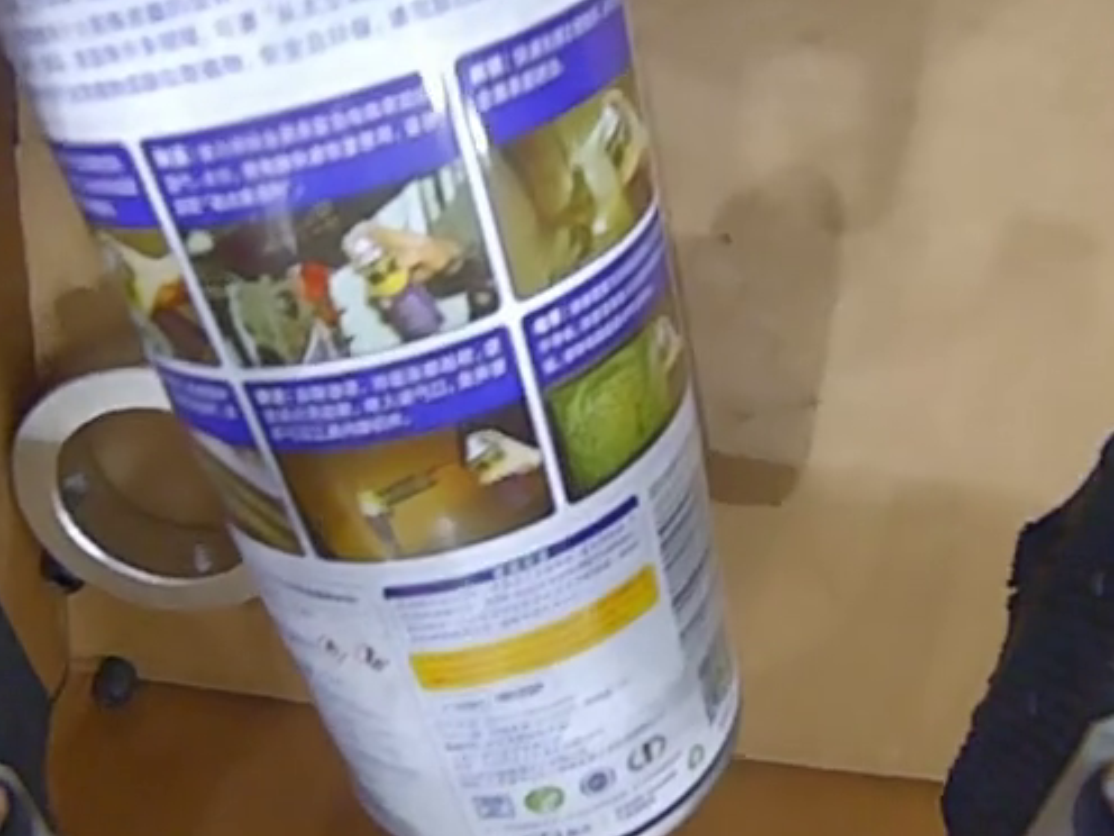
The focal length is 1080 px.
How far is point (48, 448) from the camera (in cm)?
16.6
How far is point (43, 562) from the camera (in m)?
0.188
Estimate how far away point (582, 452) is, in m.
0.117
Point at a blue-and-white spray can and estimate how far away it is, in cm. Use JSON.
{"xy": [331, 61], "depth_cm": 8.9}
